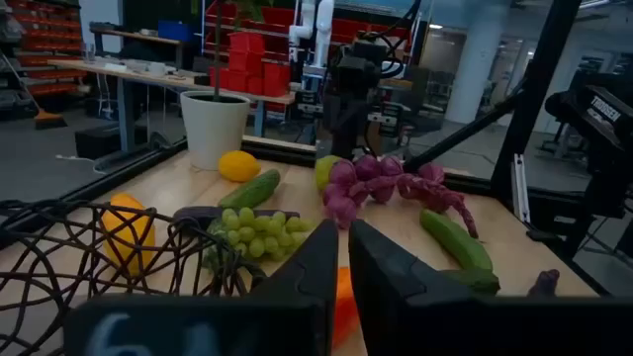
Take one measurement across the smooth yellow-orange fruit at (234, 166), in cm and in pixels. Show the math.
True size ≈ 7.4 cm
Endpoints: (219, 166), (259, 166)
Size in pixels = 259 − 219 = 40 px
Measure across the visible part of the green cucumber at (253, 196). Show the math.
True size ≈ 3.9 cm
Endpoints: (245, 183), (258, 204)
Size in pixels = √((258 − 245)² + (204 − 183)²) = 25 px
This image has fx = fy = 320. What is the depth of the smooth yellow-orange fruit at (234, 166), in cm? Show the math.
Distance = focal length × true size / size in pixels = 320 × 7.4 / 40 = 59.2 cm
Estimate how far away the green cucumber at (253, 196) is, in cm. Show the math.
Distance = focal length × true size / size in pixels = 320 × 3.9 / 25 = 49.9 cm
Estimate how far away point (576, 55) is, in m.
4.83
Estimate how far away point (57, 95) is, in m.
3.82
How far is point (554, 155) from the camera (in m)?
5.33
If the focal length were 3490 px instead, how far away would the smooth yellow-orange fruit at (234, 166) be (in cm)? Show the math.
Distance = focal length × true size / size in pixels = 3490 × 7.4 / 40 = 645.6 cm
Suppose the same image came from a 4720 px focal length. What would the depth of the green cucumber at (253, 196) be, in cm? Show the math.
Distance = focal length × true size / size in pixels = 4720 × 3.9 / 25 = 736.3 cm
